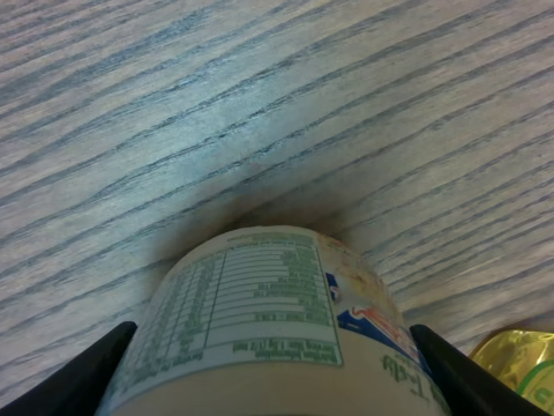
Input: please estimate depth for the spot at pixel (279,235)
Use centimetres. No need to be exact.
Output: approximately 10 centimetres
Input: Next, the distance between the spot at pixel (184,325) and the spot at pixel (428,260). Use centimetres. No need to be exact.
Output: approximately 9 centimetres
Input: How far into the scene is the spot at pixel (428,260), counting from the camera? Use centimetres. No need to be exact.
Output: approximately 13 centimetres
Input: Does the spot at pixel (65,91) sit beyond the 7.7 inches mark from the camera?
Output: no
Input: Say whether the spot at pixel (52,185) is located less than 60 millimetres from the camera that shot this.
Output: no
